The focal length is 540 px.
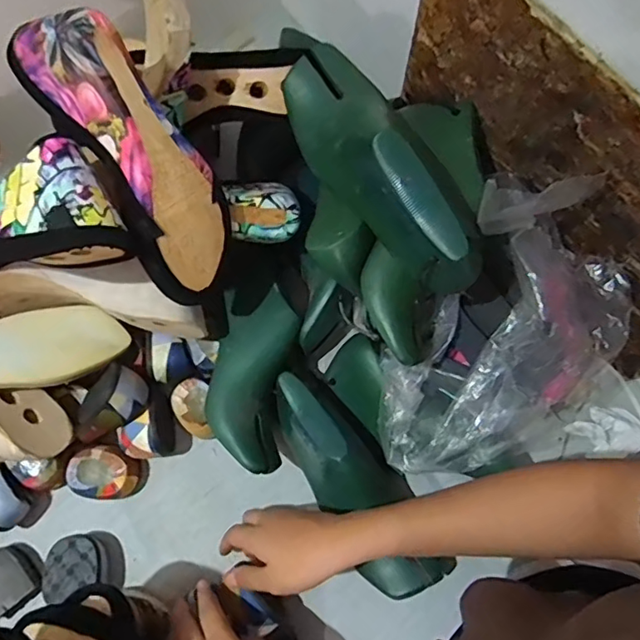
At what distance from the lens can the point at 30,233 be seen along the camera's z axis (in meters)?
0.36

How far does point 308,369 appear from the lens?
1.762ft

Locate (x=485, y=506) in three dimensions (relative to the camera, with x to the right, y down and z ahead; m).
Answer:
(0.120, 0.135, 0.390)

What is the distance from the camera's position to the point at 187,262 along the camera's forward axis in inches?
16.55

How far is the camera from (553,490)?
14.64 inches

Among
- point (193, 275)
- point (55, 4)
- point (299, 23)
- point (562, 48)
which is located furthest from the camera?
point (299, 23)

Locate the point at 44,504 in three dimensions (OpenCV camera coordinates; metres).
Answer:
(-0.273, 0.183, 0.533)

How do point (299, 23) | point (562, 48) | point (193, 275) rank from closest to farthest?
point (562, 48)
point (193, 275)
point (299, 23)

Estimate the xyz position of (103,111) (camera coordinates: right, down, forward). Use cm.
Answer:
(-15.3, -14.7, 38.0)

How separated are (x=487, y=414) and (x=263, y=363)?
0.20m

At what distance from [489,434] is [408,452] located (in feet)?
0.24

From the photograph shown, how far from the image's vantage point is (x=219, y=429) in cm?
47.2

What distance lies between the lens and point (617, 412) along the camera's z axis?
0.54 meters

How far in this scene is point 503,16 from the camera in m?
0.39

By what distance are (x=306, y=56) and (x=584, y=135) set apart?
23.6cm

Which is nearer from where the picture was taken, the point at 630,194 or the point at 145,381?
the point at 630,194

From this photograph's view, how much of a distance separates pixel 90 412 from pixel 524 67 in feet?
1.52

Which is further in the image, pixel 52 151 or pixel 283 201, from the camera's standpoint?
pixel 283 201

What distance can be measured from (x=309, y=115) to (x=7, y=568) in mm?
495

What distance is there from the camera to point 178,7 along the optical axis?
16.06 inches

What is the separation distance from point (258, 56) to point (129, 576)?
49.6 cm

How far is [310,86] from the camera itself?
46.1 cm

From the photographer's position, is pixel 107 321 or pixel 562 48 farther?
pixel 107 321
